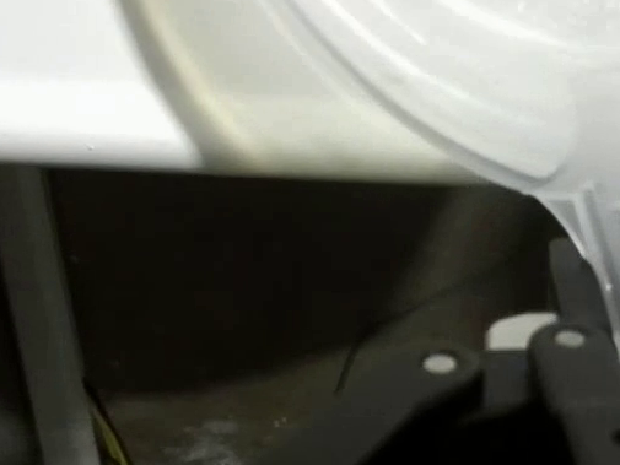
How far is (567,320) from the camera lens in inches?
5.05

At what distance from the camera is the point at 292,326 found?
1333 millimetres

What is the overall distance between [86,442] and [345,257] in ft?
1.560

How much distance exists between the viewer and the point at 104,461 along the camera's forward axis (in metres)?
1.461

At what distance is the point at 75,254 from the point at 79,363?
0.562 ft

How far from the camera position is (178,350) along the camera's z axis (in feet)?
4.475

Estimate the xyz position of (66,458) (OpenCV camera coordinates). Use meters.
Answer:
(-0.342, 0.327, 1.431)

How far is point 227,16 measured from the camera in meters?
0.238

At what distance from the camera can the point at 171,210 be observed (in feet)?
4.159

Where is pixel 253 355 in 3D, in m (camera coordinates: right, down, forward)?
(-0.076, 0.177, 1.359)

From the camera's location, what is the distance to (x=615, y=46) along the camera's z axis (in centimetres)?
22.4

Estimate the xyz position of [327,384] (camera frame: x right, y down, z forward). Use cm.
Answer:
(2.9, 22.5, 137.0)

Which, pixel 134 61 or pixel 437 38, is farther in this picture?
pixel 134 61

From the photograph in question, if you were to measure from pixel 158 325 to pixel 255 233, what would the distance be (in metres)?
0.202

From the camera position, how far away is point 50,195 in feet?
4.175

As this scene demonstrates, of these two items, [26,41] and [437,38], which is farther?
[26,41]

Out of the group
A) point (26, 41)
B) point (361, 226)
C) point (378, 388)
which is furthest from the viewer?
point (361, 226)

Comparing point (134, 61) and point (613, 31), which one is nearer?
point (613, 31)

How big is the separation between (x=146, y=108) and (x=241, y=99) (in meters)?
0.025

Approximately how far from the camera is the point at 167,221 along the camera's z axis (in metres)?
1.276

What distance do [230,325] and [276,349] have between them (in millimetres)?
75

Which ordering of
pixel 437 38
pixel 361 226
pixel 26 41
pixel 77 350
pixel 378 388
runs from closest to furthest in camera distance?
1. pixel 378 388
2. pixel 437 38
3. pixel 26 41
4. pixel 361 226
5. pixel 77 350

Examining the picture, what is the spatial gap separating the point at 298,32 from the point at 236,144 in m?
0.038
